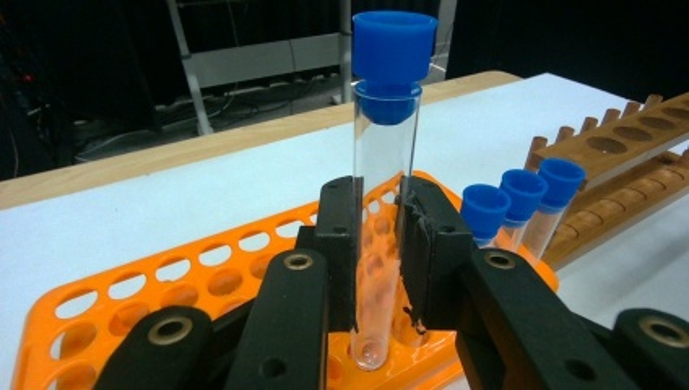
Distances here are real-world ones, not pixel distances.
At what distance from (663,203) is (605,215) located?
0.233 feet

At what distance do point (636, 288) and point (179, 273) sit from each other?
11.71 inches

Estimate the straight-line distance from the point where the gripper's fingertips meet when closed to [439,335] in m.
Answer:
0.08

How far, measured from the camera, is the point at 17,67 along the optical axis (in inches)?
58.30

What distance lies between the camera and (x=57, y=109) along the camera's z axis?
1522 millimetres

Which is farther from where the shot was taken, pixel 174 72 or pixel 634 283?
pixel 174 72

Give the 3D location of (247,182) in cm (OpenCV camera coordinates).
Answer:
(-9.2, -1.3, 33.5)

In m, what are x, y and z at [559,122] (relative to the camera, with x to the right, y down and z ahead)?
(0.263, -0.090, 0.429)

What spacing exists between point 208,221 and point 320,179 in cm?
10.8

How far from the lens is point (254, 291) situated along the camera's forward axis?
17.6 centimetres

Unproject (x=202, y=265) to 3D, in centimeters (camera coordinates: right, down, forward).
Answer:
(-7.7, 3.8, 19.1)

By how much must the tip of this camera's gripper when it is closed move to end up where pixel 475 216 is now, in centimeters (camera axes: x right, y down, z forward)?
(3.6, 0.0, 1.0)

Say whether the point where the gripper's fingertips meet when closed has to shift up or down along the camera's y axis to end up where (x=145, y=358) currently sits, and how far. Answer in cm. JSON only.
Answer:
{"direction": "down", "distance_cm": 1.6}

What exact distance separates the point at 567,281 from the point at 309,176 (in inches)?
8.94

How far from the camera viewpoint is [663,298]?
228 mm

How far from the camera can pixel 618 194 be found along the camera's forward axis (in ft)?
0.95

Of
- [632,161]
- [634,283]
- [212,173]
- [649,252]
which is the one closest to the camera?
[632,161]

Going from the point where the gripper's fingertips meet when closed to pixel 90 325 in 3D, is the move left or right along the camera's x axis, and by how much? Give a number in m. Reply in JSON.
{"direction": "left", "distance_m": 0.129}

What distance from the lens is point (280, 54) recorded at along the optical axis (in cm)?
164.8

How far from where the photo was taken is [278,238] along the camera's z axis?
207mm

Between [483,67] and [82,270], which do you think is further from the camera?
[483,67]

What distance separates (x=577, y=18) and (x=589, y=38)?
6.8cm

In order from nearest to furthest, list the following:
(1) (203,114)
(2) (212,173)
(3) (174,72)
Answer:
1. (2) (212,173)
2. (1) (203,114)
3. (3) (174,72)

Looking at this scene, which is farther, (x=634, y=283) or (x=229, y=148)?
(x=229, y=148)

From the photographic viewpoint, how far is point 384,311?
0.10m

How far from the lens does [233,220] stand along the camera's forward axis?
29.3 cm

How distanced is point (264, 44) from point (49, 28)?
0.85 meters
